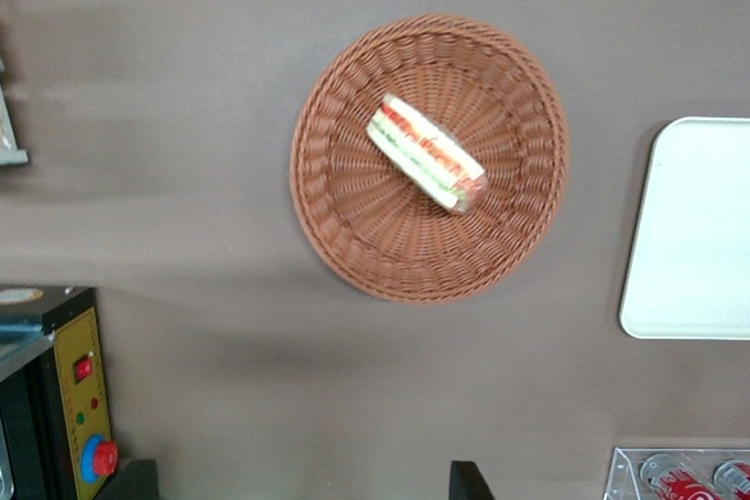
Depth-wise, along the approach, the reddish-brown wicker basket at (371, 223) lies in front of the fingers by 17.3 inches.
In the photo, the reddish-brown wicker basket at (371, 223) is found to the right of the gripper.
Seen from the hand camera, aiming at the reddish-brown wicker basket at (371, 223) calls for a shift up.
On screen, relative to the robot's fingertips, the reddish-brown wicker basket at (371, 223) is higher.
